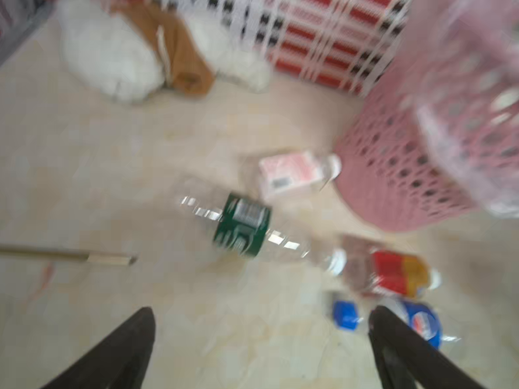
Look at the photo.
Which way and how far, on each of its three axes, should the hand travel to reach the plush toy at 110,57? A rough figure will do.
190 millimeters to the left; 105 millimeters up; 258 millimeters forward.

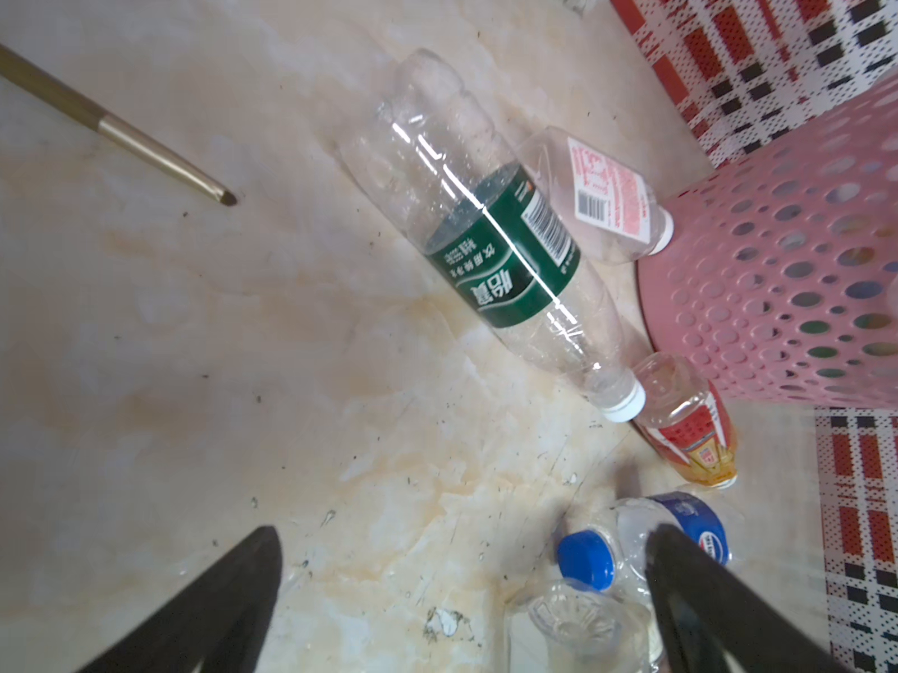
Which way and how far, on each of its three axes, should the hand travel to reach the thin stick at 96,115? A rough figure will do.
128 millimeters to the left; 92 millimeters up; 88 millimeters forward.

